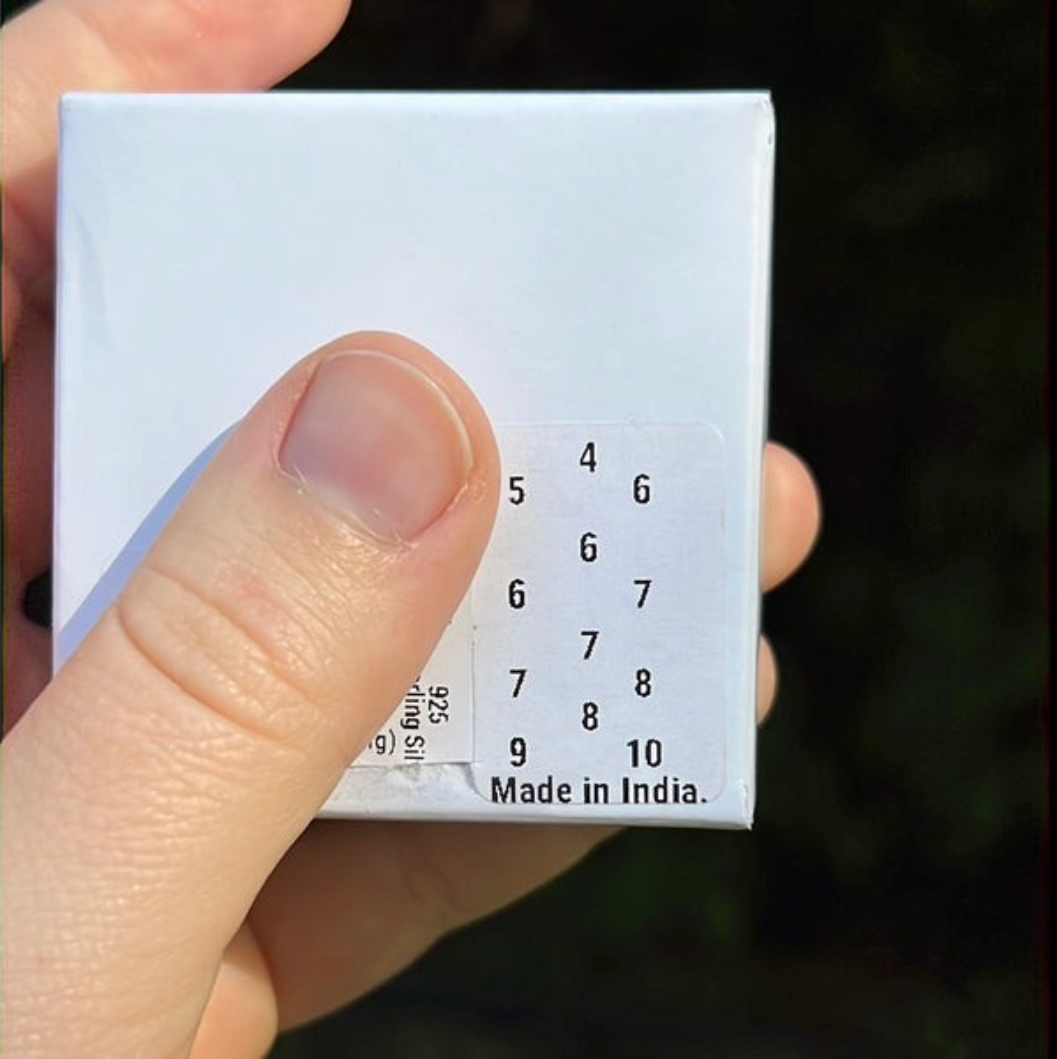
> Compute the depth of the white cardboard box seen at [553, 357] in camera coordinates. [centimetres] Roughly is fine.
18 cm.
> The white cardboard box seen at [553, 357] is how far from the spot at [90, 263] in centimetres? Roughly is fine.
4 cm.
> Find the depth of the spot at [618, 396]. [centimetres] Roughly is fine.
18 cm.
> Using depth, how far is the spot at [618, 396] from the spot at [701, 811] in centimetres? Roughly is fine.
4 cm.
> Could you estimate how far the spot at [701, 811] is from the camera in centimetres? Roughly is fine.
18 cm.
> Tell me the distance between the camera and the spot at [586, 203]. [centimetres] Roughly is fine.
18 cm.
